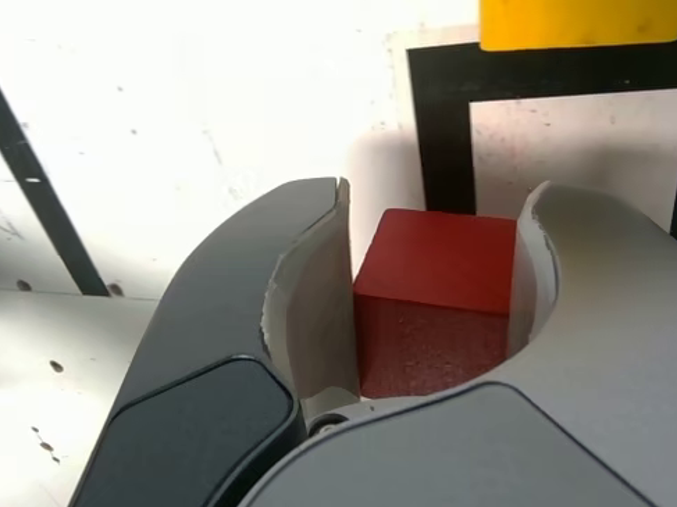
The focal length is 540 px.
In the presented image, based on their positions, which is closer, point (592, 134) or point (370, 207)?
point (592, 134)

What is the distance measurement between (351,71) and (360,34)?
1.3 centimetres

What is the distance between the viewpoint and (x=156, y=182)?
0.23m

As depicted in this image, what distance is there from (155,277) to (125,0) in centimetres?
12.8

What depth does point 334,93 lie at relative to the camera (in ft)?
0.59

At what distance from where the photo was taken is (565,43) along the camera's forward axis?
11.3 centimetres

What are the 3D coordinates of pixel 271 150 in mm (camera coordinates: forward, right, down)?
(201, -25, -38)

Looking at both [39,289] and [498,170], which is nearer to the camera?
[498,170]

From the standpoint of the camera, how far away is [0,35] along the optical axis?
206 mm

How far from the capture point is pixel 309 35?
6.71 inches

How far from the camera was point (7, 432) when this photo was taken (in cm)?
42.9

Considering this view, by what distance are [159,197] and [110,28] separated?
0.230ft

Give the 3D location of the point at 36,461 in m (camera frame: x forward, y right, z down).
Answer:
(0.445, -0.243, 0.168)

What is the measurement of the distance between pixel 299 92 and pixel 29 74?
11.4 centimetres

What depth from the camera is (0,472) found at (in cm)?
48.6

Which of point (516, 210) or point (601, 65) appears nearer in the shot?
point (601, 65)

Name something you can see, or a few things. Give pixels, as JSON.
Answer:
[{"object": "red cube", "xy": [433, 302]}]

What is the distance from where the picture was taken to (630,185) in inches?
6.62
